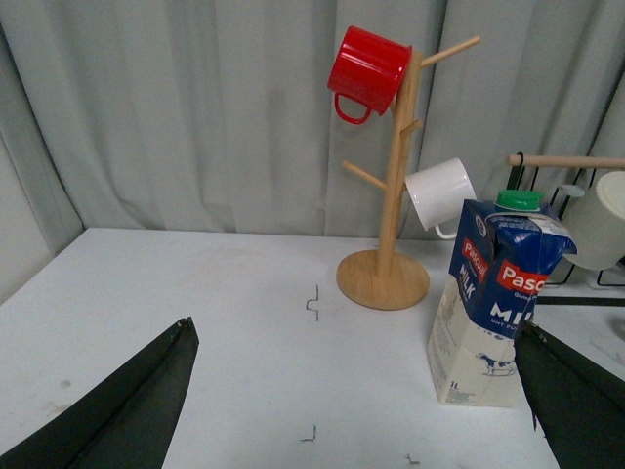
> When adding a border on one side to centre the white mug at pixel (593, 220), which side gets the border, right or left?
Right.
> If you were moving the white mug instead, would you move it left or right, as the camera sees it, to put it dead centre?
Left.
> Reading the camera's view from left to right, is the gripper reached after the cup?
No.
